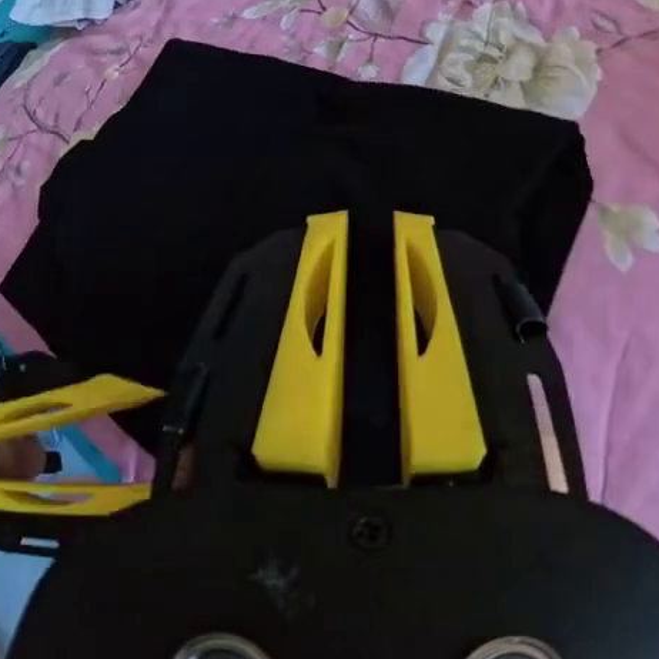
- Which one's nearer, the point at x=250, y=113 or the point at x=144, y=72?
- The point at x=250, y=113.
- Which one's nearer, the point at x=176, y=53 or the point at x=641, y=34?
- The point at x=641, y=34.
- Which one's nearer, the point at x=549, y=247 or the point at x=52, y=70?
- The point at x=549, y=247.
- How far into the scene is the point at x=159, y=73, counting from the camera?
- 0.348 metres.
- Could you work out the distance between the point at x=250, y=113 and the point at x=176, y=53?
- 0.157 metres.
